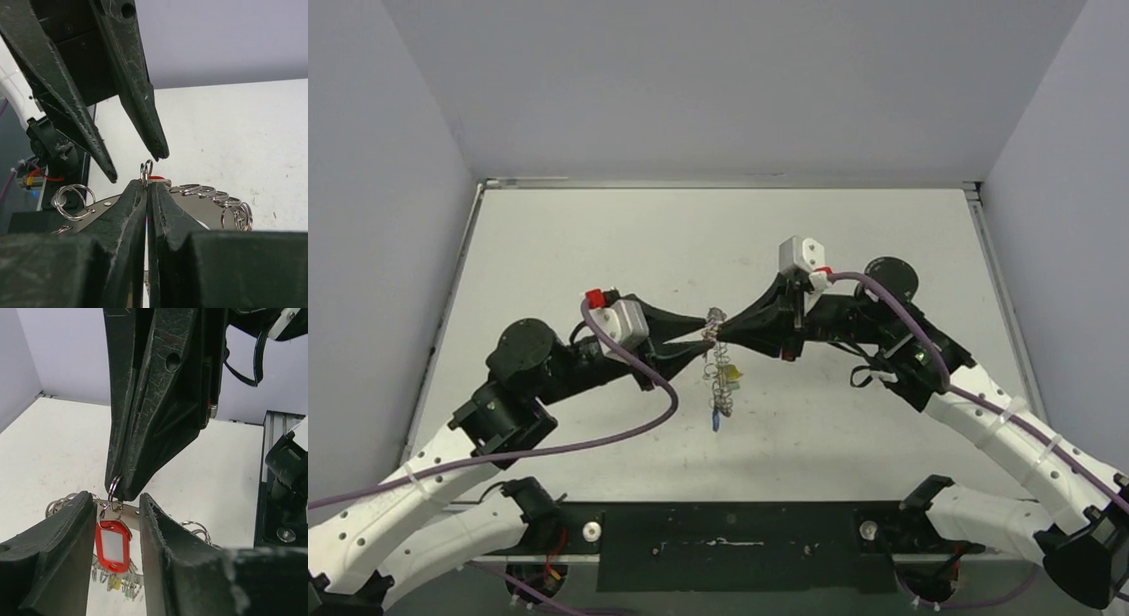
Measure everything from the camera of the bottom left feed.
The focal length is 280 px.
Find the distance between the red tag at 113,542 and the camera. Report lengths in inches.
6.4 inches
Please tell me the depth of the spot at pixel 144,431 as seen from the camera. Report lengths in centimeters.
15.4 centimeters
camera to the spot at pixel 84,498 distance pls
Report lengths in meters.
0.125 meters
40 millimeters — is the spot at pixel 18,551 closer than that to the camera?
no
